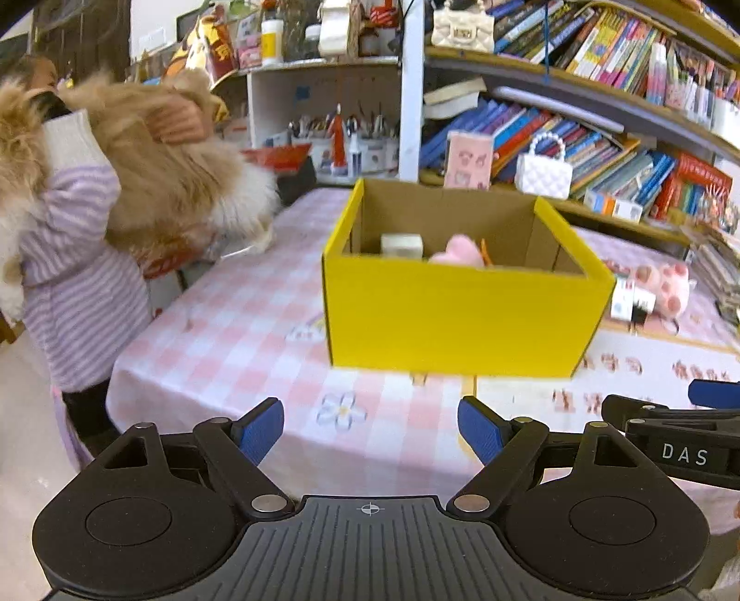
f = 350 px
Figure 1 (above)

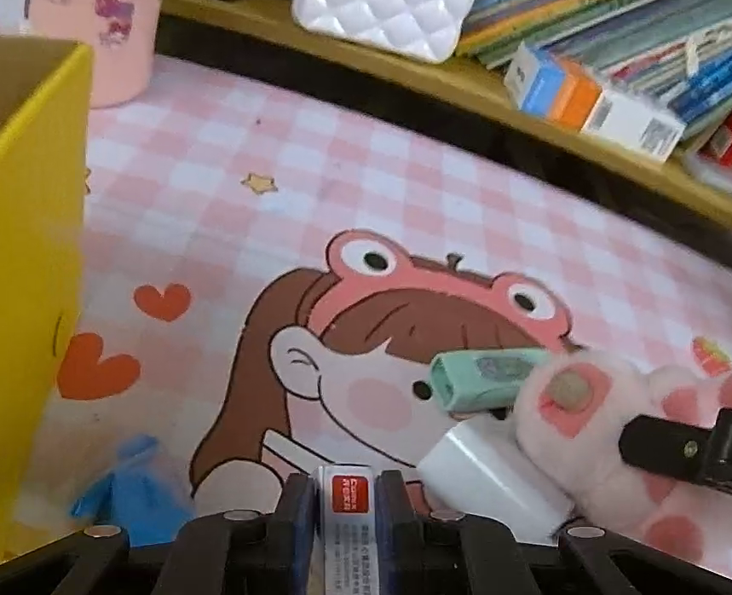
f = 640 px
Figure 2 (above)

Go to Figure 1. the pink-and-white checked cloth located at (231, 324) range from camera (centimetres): 37.0
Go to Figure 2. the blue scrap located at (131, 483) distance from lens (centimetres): 17.8
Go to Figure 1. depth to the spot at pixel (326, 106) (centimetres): 90.5
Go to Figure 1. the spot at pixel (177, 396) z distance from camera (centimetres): 29.3
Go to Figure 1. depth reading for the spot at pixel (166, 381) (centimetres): 29.9
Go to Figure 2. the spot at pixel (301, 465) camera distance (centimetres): 23.3
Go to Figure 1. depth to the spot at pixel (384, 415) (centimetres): 28.2
